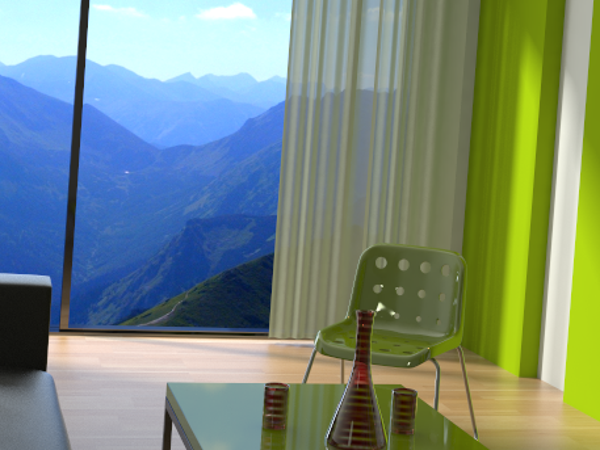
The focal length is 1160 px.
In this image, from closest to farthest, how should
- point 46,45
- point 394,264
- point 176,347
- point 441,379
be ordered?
1. point 394,264
2. point 441,379
3. point 176,347
4. point 46,45

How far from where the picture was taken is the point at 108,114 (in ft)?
40.5

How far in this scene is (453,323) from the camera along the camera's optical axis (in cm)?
451

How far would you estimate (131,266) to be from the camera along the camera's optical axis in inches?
494

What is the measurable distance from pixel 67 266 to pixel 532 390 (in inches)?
99.0

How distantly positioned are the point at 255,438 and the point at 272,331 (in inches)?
126

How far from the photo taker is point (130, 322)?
41.3 ft

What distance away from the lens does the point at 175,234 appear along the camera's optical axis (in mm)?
12570

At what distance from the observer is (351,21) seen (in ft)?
20.9

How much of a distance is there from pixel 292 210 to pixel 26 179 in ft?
21.3

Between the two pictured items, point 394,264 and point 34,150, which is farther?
point 34,150

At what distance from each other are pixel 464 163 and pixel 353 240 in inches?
32.6

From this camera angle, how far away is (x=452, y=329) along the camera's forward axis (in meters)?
4.51

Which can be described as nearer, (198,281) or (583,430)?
(583,430)

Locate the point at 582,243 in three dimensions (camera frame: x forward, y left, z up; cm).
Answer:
(535, -130, -8)

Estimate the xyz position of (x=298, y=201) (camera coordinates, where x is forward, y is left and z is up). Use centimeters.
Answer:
(641, 1, 13)

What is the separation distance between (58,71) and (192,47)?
1.42m

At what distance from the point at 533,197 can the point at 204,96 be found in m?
7.05

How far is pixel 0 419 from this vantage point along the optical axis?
320 centimetres

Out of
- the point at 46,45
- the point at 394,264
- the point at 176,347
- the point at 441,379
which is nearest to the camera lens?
the point at 394,264

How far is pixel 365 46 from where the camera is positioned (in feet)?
21.0

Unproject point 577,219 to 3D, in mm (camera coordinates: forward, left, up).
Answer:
(5409, -1295, 25)

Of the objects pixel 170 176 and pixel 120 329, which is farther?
pixel 170 176
